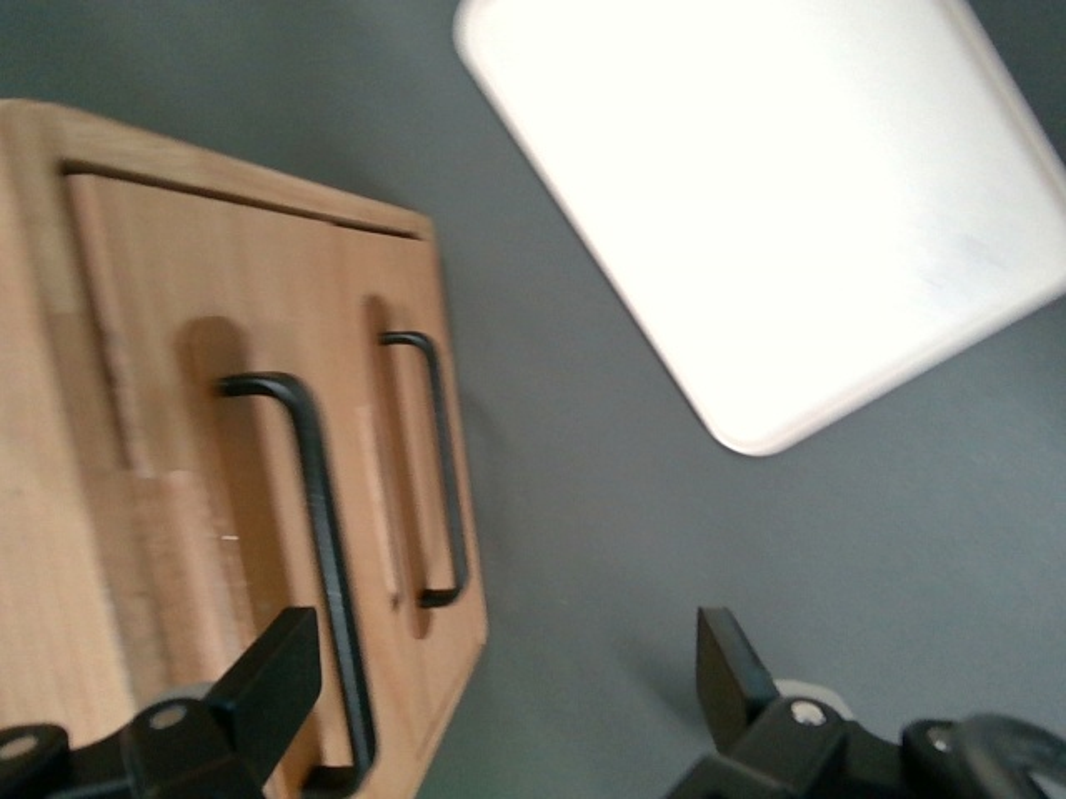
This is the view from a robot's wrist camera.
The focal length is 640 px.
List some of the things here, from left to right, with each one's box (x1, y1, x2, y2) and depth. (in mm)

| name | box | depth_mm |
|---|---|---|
| wooden cabinet | [0, 102, 486, 799] | 198 |
| white rectangular board | [456, 0, 1066, 454] | 437 |

